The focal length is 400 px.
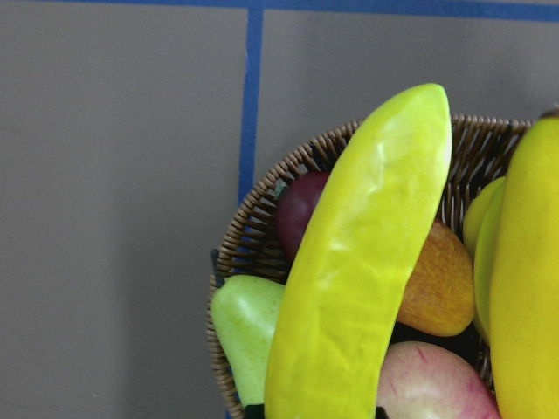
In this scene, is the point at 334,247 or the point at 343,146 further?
the point at 343,146

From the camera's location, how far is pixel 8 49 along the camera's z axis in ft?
0.898

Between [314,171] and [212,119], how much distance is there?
8.9 cm

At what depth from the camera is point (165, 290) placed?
0.279m

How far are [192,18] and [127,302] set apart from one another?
0.646 feet

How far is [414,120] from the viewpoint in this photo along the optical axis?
13.4 centimetres

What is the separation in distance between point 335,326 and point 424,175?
0.057 m

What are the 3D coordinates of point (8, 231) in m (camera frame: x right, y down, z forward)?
(-0.192, 0.017, 0.284)

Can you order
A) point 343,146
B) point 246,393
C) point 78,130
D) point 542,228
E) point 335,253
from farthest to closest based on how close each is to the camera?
point 78,130
point 343,146
point 246,393
point 542,228
point 335,253

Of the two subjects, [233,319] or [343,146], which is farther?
[343,146]

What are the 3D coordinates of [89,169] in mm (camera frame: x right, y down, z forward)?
(-130, -26, 276)

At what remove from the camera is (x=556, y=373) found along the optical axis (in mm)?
164

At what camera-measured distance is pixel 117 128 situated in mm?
273

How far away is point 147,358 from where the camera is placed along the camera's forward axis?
11.14 inches

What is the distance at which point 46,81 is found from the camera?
274mm

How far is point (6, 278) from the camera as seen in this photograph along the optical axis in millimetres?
287

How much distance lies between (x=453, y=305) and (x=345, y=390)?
0.309 ft

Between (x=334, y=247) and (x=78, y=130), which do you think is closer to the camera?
(x=334, y=247)

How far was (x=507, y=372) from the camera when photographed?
0.585 ft

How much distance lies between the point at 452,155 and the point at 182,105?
6.77 inches

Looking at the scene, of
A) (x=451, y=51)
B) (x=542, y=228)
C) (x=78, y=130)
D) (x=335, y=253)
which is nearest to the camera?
(x=335, y=253)

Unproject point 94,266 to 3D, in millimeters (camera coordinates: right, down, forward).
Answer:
(-129, 41, 281)

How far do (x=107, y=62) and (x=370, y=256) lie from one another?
9.05 inches
